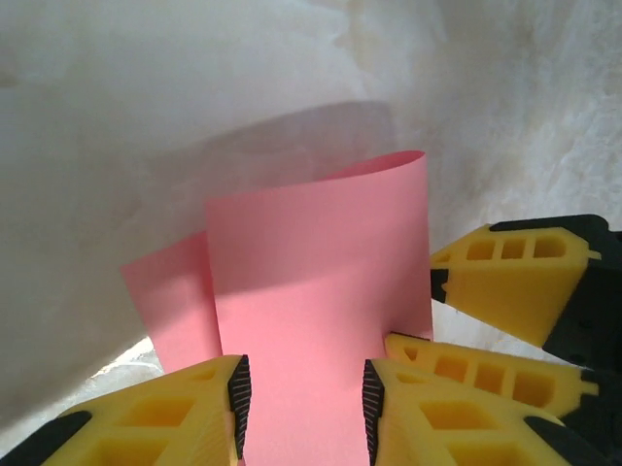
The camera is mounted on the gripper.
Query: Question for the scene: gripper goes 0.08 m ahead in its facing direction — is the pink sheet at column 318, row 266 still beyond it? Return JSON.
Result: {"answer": false}
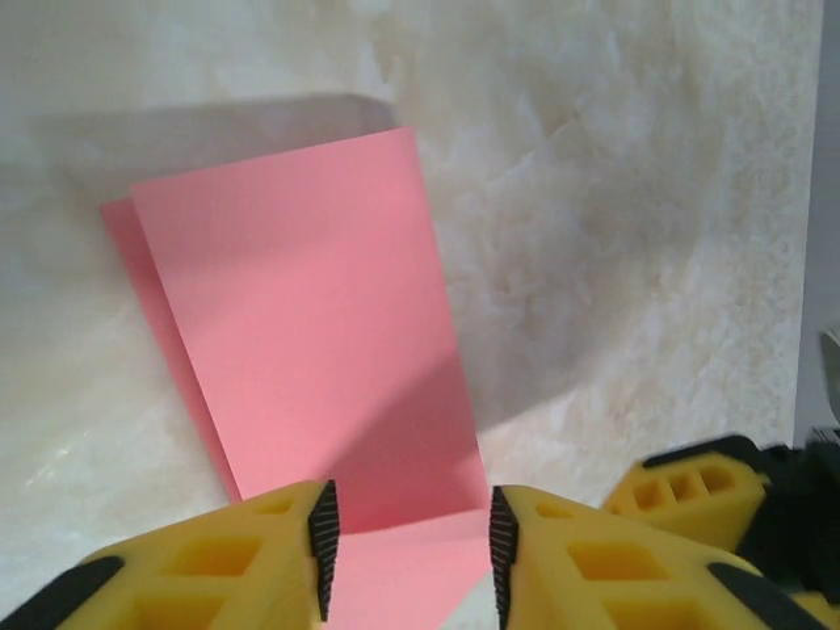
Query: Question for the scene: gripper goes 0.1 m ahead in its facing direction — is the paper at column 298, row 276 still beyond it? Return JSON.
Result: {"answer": false}
